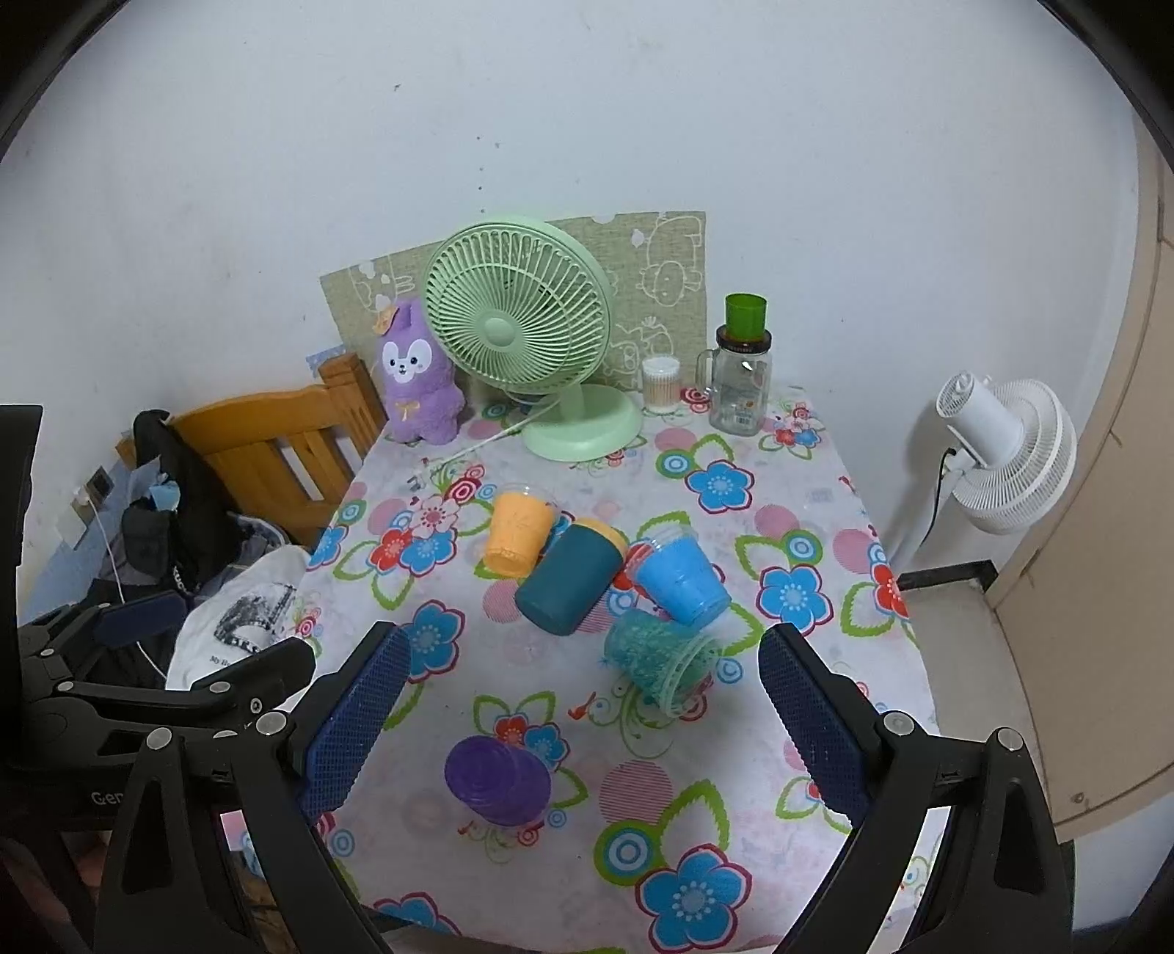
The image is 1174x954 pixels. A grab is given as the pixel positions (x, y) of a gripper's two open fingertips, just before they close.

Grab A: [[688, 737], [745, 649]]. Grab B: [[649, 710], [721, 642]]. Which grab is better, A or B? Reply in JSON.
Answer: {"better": "B", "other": "misses"}

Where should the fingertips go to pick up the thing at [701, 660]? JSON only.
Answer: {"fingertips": [[627, 699], [686, 619]]}

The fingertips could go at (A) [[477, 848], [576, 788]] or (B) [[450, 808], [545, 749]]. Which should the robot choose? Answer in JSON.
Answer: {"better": "B", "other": "slips"}

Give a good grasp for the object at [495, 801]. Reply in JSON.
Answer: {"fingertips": [[472, 824], [525, 738]]}

